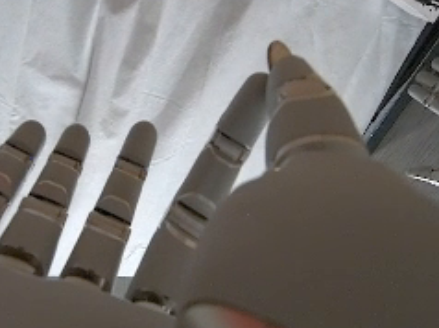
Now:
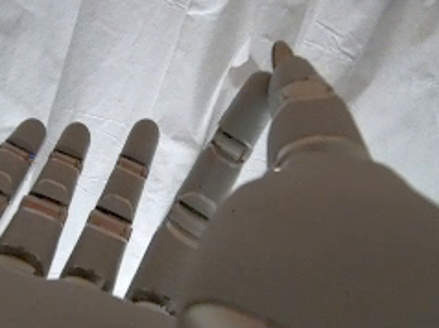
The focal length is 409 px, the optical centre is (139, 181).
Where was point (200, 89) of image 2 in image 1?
[74, 19]
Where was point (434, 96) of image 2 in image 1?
[311, 14]
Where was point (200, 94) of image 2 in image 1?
[75, 26]
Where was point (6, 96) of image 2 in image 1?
out of view
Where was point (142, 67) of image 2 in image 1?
out of view
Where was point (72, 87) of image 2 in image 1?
out of view
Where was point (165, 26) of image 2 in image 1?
out of view
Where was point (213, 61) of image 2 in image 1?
out of view
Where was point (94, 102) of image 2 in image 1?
out of view
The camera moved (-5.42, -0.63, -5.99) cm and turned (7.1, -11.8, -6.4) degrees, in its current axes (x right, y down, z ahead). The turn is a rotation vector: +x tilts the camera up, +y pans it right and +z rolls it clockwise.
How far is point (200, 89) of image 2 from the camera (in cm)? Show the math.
Same point in image 1: (74, 19)
Lens distortion: small, but non-square pixels can throw off triangulation
Depth by eye ≈ 77.9 cm
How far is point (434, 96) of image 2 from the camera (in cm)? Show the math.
Same point in image 1: (311, 14)
Lens distortion: small, but non-square pixels can throw off triangulation
Depth by eye ≈ 84.9 cm
